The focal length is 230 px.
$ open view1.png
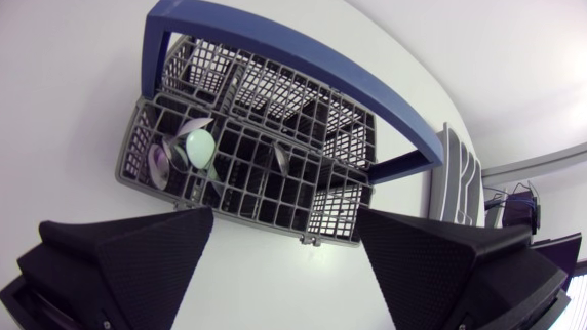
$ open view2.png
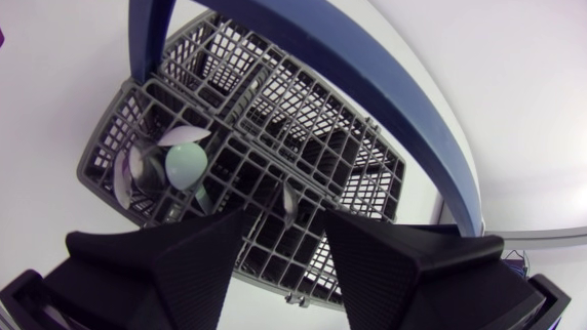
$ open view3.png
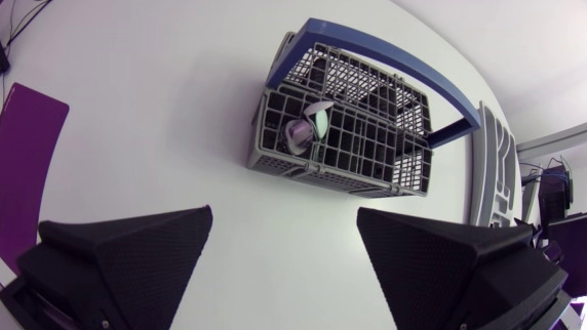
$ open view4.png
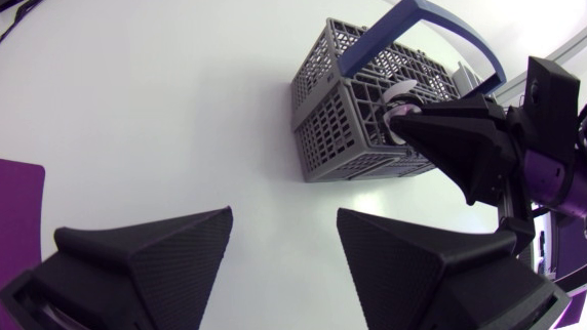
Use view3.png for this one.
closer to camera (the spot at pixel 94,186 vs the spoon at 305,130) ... the spoon at 305,130
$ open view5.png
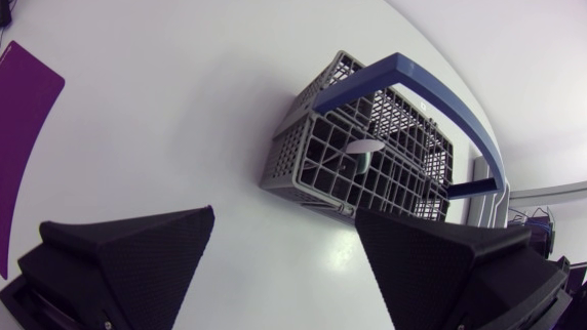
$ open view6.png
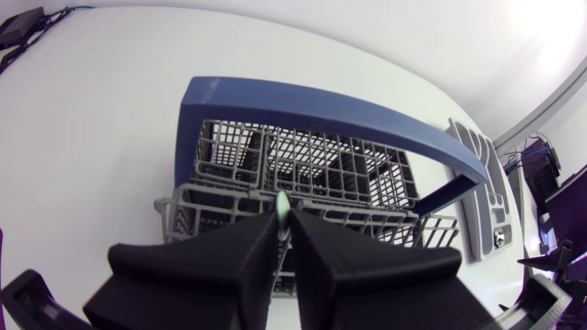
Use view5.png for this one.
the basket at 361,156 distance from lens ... 0.197 m
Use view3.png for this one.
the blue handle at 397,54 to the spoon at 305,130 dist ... 0.098 m
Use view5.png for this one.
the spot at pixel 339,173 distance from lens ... 0.194 m
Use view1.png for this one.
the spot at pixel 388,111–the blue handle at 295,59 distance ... 0.054 m
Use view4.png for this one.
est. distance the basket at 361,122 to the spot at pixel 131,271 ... 0.167 m
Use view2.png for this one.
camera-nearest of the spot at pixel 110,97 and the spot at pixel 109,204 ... the spot at pixel 109,204
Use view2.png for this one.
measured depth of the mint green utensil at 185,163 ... 0.105 m
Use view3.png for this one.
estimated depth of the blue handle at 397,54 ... 0.144 m
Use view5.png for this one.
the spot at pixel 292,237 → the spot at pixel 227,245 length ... 0.086 m
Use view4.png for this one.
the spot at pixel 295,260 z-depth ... 0.240 m
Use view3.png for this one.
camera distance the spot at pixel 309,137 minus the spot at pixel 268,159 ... -0.038 m
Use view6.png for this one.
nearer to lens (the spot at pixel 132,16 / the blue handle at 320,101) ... the blue handle at 320,101
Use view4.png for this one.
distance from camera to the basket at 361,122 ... 0.169 m
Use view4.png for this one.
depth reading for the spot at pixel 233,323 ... 0.195 m
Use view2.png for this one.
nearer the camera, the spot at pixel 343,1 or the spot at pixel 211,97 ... the spot at pixel 211,97
